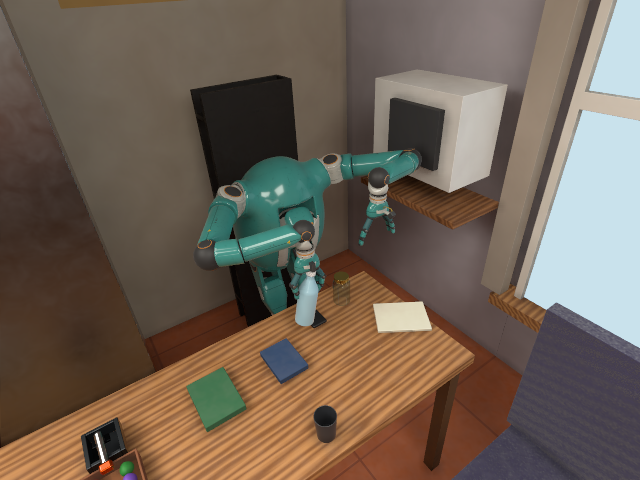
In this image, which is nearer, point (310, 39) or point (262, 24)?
point (262, 24)

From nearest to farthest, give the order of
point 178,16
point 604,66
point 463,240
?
1. point 604,66
2. point 178,16
3. point 463,240

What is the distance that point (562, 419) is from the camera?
117.7 cm

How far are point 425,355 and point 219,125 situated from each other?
135.2 centimetres

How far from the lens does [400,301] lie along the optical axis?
159.6cm

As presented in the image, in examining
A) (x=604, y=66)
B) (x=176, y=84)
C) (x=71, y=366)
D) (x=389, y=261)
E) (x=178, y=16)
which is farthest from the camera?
(x=389, y=261)

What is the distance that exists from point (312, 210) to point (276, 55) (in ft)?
3.537

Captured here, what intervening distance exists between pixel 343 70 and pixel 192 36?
953mm

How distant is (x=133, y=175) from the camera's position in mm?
2022

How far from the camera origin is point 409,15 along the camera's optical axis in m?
1.937

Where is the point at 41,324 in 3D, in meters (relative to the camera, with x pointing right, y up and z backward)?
(-0.773, -0.235, -1.088)

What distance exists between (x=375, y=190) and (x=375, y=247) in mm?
1565

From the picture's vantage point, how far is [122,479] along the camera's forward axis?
1053 millimetres

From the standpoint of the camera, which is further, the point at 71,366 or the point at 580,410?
the point at 71,366

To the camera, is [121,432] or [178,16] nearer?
[121,432]

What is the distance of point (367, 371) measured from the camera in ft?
4.326

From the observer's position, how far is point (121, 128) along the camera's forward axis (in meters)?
1.897

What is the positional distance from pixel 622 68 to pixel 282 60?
1.583 m

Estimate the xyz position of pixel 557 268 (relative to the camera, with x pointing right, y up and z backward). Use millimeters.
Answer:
(1033, -124, -1704)

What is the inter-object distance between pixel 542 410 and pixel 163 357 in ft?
6.563

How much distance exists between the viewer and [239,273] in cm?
229.7

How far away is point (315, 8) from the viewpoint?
7.169 ft

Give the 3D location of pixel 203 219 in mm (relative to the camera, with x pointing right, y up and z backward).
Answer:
(-701, 123, -2359)
